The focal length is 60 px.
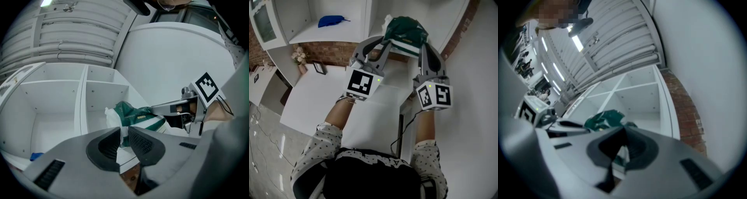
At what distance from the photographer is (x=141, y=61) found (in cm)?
69.0

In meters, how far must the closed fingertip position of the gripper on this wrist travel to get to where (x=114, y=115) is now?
0.036

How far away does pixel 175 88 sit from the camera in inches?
16.52

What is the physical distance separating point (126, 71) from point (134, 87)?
0.345 m

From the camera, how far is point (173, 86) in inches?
16.78

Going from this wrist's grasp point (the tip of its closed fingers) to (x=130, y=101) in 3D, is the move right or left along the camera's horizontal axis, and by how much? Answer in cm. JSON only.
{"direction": "right", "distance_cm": 3.1}

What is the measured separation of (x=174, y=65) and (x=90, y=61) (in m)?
1.201

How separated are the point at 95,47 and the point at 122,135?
119.4 cm

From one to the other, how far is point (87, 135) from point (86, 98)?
0.944 feet

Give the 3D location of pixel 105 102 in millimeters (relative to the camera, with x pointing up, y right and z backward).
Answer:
(-24, -129, -389)

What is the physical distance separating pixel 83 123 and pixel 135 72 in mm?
858

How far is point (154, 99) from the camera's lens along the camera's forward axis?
23.17 inches

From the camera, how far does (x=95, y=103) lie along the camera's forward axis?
1.154 feet

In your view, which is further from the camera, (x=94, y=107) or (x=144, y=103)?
(x=94, y=107)

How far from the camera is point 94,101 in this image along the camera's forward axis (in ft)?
1.097

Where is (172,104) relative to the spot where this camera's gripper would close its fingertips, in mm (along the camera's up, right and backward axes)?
(40, 103, -5)

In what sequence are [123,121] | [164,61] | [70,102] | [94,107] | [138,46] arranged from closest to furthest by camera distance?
1. [123,121]
2. [70,102]
3. [94,107]
4. [164,61]
5. [138,46]

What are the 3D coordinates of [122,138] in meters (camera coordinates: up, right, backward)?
(-0.078, -0.004, -0.104)

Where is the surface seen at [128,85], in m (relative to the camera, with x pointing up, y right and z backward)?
(0.095, 0.027, -0.391)

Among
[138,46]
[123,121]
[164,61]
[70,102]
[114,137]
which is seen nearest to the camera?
[114,137]

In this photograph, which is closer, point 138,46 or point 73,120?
point 73,120

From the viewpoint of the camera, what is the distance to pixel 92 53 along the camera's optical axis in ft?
2.976

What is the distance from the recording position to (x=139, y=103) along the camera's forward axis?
12.75 inches

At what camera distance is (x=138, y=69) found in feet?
2.459

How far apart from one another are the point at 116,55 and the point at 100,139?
1450 mm

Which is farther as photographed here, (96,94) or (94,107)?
(94,107)

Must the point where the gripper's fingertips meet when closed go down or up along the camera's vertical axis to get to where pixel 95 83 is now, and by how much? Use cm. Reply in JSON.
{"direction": "up", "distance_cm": 13.2}
